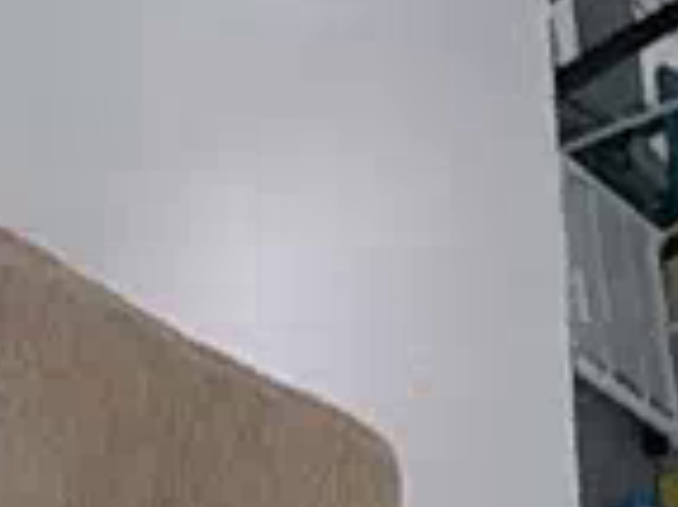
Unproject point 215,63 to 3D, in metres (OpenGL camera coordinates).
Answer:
(-0.057, 0.086, -0.468)

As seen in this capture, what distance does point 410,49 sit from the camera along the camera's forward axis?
0.600m

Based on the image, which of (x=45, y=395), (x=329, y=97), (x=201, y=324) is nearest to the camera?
(x=45, y=395)

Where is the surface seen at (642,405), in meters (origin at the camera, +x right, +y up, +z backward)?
(0.598, -0.310, -2.234)

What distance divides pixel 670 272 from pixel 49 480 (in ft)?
8.114

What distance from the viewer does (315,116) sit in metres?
0.507

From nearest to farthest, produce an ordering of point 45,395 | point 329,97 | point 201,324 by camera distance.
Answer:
point 45,395 < point 201,324 < point 329,97

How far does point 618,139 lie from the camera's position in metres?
2.801

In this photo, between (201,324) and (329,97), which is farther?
(329,97)

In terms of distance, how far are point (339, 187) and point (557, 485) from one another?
0.182 metres

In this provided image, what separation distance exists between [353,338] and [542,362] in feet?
0.478

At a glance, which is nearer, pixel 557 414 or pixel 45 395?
pixel 45 395

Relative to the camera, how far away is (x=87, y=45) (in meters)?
0.412

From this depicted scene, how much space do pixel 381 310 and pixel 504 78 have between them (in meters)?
0.243

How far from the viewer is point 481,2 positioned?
688 millimetres

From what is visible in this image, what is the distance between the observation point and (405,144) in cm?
55.5

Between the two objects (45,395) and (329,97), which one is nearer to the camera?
(45,395)

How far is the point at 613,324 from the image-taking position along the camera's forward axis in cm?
228.0

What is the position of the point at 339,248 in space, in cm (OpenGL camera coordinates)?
(-0.2, 0.2, -47.8)

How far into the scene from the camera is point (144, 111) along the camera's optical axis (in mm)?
420

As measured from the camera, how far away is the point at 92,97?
40.1 centimetres

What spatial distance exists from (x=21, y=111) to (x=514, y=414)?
287mm

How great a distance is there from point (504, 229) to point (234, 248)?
8.34 inches
